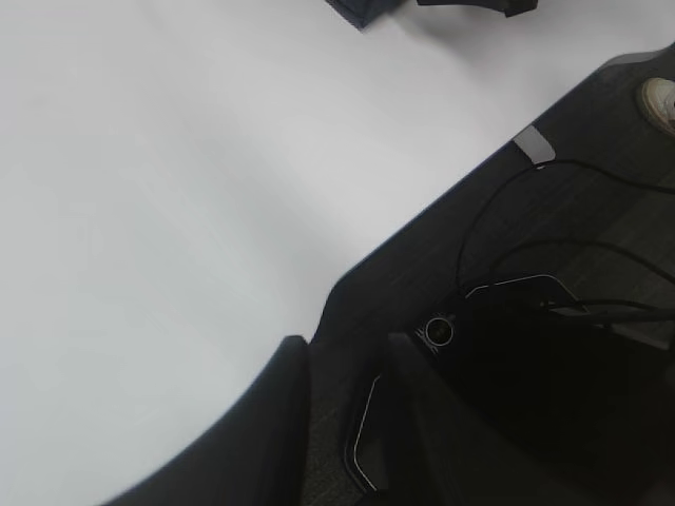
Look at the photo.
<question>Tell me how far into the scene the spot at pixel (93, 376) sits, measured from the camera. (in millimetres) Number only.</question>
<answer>387</answer>
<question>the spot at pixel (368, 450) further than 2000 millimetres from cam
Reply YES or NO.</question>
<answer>NO</answer>
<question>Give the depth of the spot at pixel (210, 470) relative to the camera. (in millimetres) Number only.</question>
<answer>69</answer>
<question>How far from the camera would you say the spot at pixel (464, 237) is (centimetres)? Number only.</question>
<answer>117.5</answer>
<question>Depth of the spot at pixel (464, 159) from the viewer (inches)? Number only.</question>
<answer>17.4</answer>
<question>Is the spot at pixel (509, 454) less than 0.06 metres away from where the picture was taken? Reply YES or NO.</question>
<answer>NO</answer>
